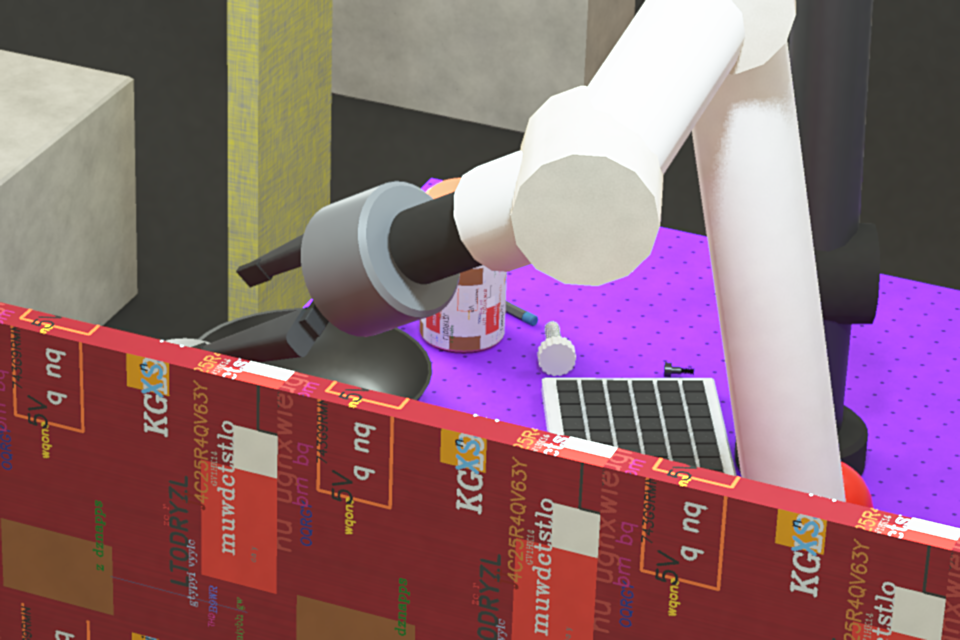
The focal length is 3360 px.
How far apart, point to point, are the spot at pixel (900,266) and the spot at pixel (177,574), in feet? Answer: The vector from the spot at pixel (900,266) to the spot at pixel (177,574) has a length of 8.9 feet.
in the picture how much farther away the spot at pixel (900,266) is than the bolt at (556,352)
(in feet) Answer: Compared with the bolt at (556,352), the spot at pixel (900,266) is farther from the lens by 6.0 feet.
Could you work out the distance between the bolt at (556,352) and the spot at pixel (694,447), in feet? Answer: The distance separating the bolt at (556,352) and the spot at pixel (694,447) is roughly 0.5 feet.
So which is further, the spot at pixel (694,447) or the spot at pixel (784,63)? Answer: Of the spot at pixel (694,447) and the spot at pixel (784,63), the one farther from the camera is the spot at pixel (694,447).
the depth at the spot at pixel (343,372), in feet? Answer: Judging by eye, the spot at pixel (343,372) is 8.3 feet from the camera.
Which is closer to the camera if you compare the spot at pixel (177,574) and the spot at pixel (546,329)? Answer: Of the spot at pixel (177,574) and the spot at pixel (546,329), nearest the camera position is the spot at pixel (177,574).
